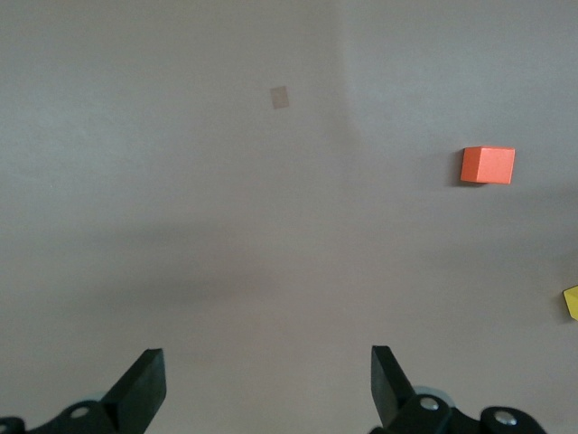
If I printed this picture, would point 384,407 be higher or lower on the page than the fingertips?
lower
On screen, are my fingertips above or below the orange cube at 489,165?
below
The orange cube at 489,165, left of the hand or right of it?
right
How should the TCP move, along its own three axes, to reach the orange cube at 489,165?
right by 0.279 metres / up by 0.111 metres / forward by 0.322 metres
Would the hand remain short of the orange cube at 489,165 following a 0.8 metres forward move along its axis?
no
